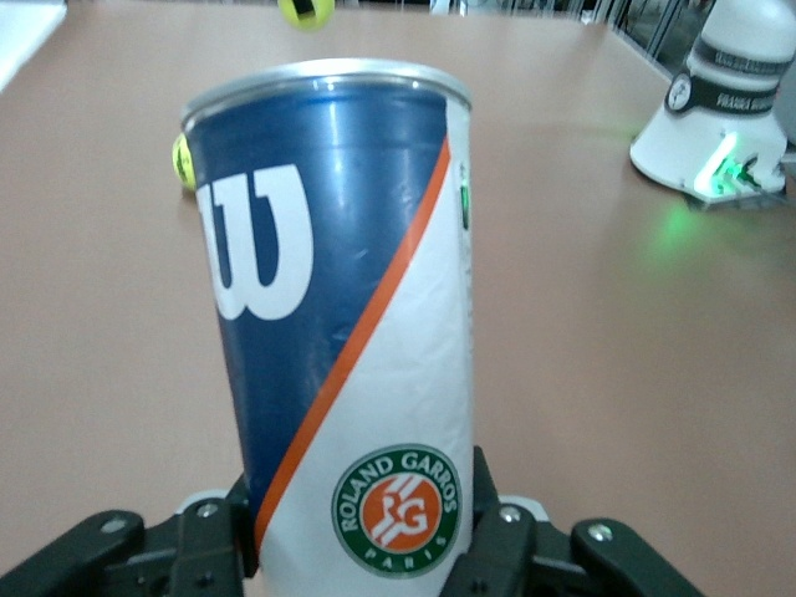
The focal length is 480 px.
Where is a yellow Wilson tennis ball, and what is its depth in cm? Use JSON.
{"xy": [178, 158], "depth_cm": 56.9}
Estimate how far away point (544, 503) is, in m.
0.379
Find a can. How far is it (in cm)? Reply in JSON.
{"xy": [332, 162], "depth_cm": 9.4}
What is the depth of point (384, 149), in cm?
9.6
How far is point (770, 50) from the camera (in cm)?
55.0
